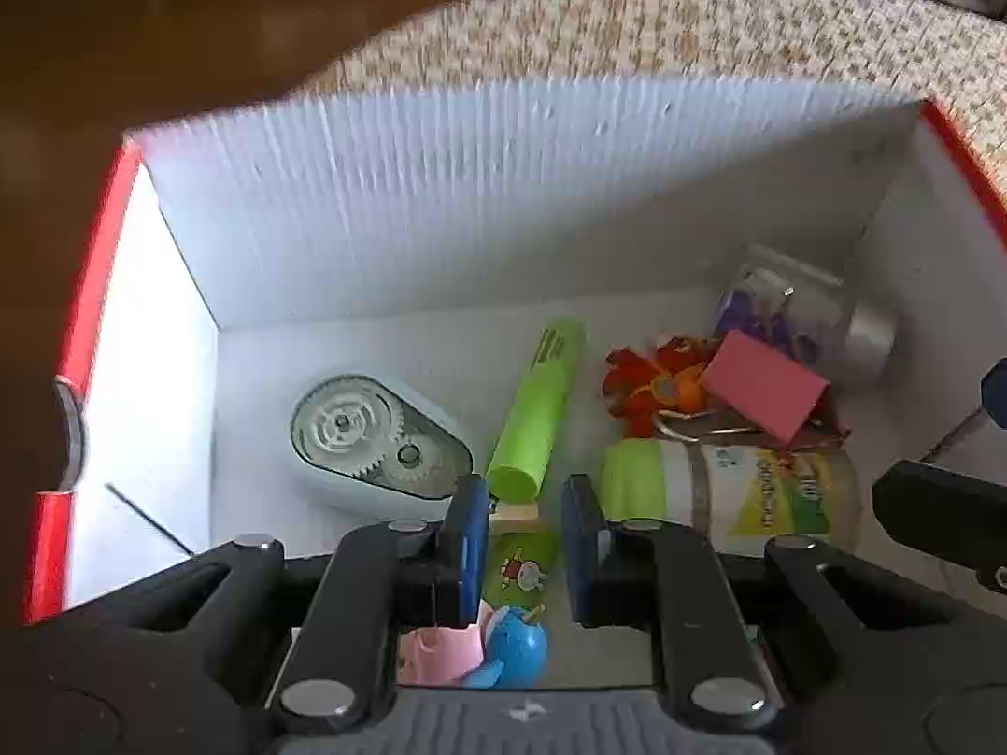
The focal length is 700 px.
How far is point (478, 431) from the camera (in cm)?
25.3
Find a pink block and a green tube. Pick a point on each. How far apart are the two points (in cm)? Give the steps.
Pink block: pixel (765, 384), depth ≈ 22.8 cm
Green tube: pixel (536, 403), depth ≈ 22.6 cm
Difference across the image ≈ 7.8 cm
Depth difference = 22.8 - 22.6 = 0.2 cm
Straight-line distance = √(difference across the image² + depth difference²) = √(7.8² + 0.2²) = 7.8 cm
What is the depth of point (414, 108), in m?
0.20
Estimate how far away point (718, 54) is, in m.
0.40
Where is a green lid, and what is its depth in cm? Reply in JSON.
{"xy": [634, 481], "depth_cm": 20.1}
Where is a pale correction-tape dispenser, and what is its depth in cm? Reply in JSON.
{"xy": [382, 449], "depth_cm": 22.6}
